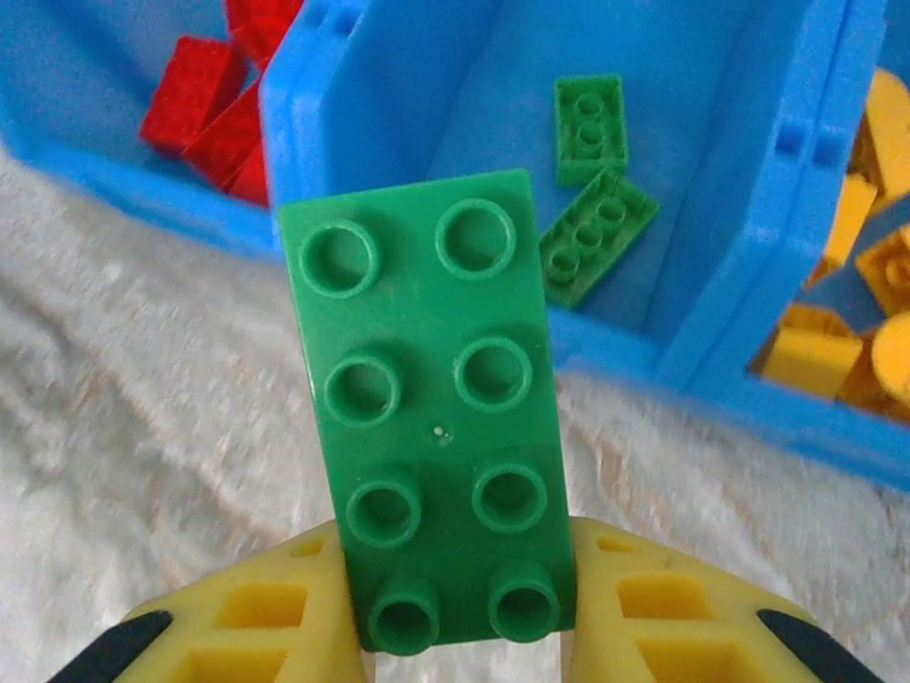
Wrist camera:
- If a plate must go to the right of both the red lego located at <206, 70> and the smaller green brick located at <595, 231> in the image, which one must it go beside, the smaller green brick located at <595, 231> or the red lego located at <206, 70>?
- the smaller green brick
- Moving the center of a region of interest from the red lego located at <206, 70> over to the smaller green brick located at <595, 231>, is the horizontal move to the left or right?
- right
